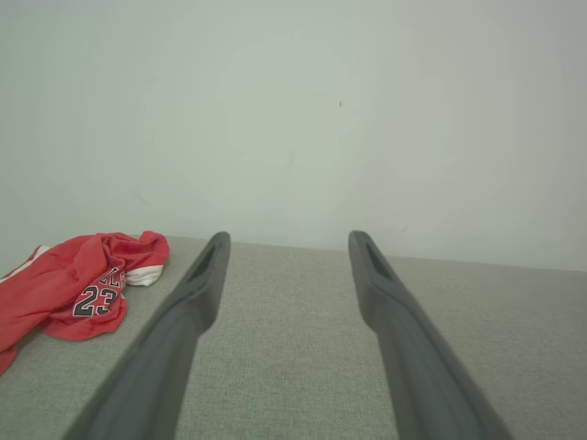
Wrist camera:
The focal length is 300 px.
camera-to-surface at (550, 163) distance - 62.6 cm
the surface at (114, 176) depth (from camera) - 61.5 cm
distance from camera to the surface at (536, 143) - 61.3 cm
